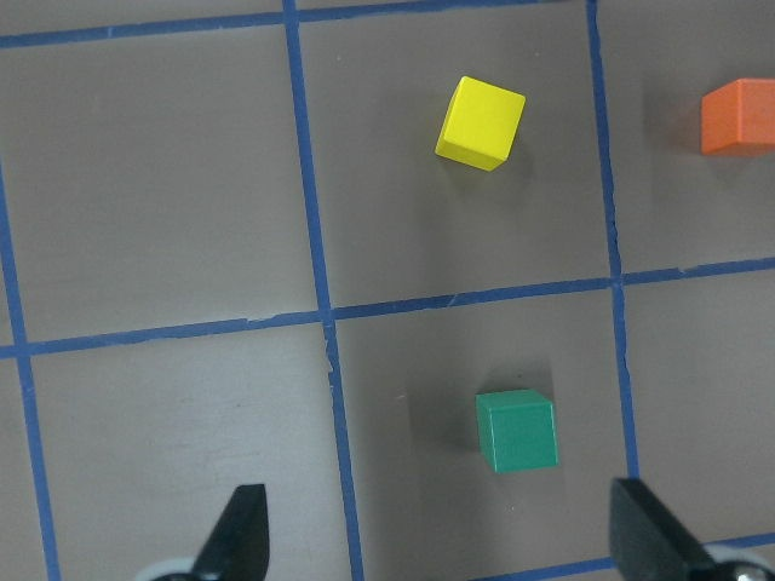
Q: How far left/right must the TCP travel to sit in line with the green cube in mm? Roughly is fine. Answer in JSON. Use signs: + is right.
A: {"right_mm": 80}
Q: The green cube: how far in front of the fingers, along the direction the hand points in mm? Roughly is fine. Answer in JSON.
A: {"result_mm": 249}
